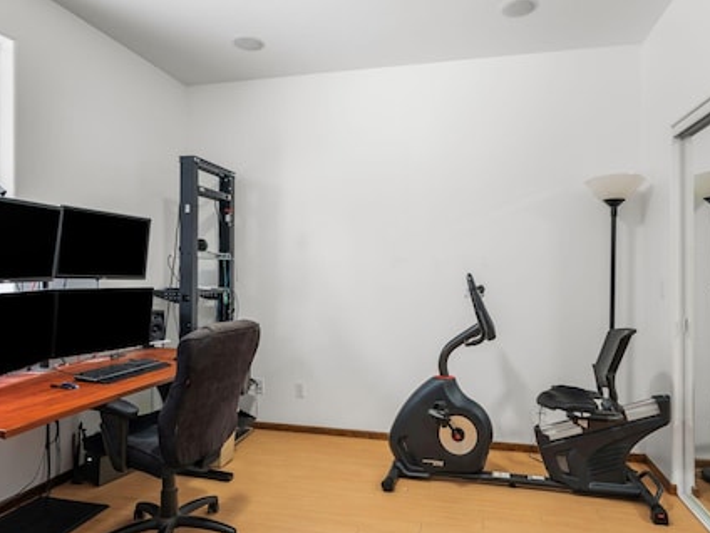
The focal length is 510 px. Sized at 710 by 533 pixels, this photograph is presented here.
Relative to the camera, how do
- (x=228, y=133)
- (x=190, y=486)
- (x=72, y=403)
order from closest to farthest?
(x=72, y=403) < (x=190, y=486) < (x=228, y=133)

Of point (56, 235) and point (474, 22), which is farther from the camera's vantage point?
point (474, 22)

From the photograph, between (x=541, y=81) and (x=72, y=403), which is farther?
(x=541, y=81)

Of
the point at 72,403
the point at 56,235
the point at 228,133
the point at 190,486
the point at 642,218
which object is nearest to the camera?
the point at 72,403

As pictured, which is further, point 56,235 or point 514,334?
point 514,334

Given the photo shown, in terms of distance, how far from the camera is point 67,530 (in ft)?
7.85

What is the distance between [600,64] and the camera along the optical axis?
374cm

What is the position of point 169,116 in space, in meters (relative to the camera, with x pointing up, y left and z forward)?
(1.24, 1.54, 4.11)

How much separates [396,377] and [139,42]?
3.09 metres

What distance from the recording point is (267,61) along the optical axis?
3854 millimetres

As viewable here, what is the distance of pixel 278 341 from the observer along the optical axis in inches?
164

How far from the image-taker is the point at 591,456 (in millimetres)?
3037

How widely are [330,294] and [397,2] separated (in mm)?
2101

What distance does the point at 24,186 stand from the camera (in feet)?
8.83

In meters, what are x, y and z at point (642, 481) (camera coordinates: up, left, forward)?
(-1.31, -1.73, 3.20)

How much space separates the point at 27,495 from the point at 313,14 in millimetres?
3286

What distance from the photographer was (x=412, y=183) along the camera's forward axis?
13.0 ft

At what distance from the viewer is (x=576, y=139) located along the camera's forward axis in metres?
3.76

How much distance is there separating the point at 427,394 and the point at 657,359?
154 cm

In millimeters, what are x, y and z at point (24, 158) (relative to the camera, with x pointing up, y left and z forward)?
(601, 1844, 2698)

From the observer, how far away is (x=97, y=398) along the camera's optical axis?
2.03 meters

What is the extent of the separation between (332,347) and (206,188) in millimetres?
1589

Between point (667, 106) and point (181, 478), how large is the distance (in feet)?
12.3
